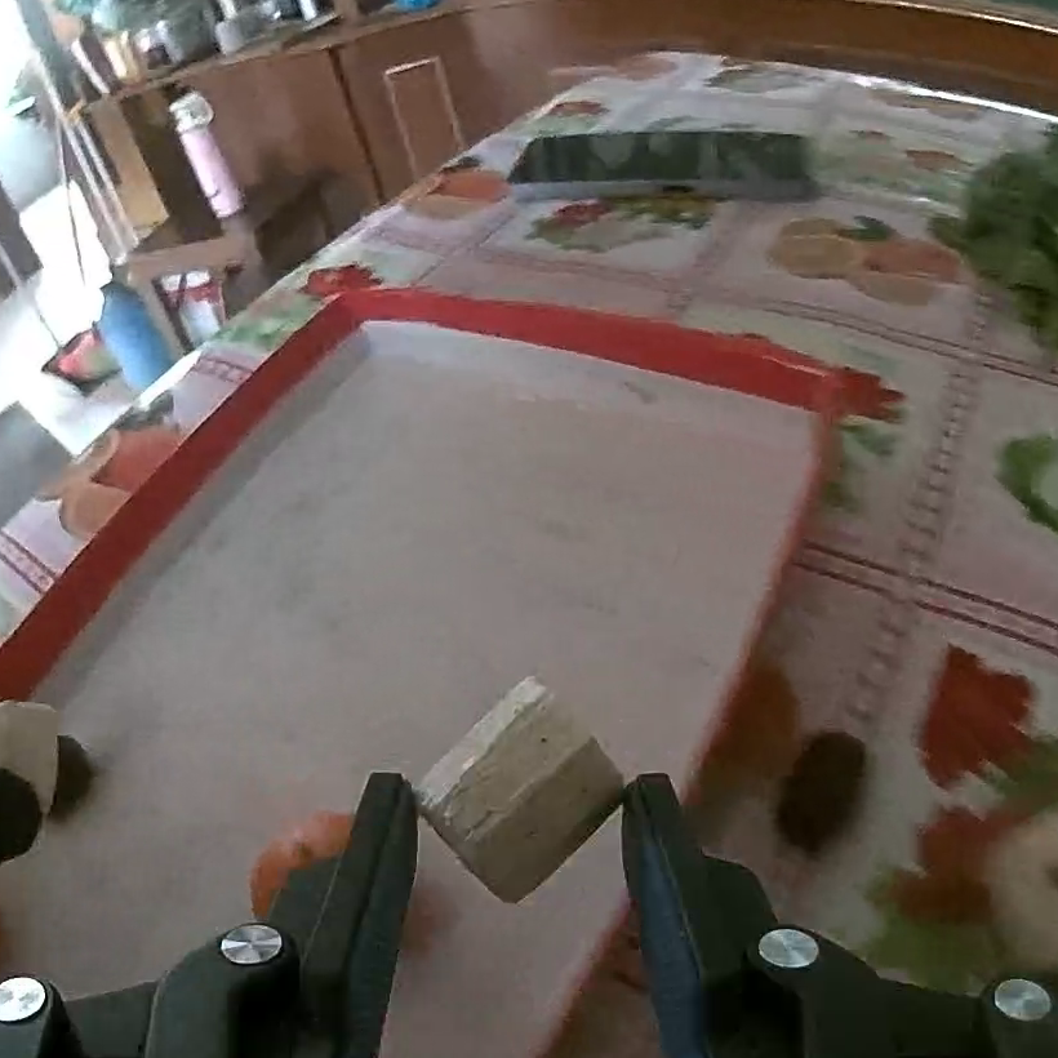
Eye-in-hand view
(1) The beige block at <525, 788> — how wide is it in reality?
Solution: roughly 0.026 m
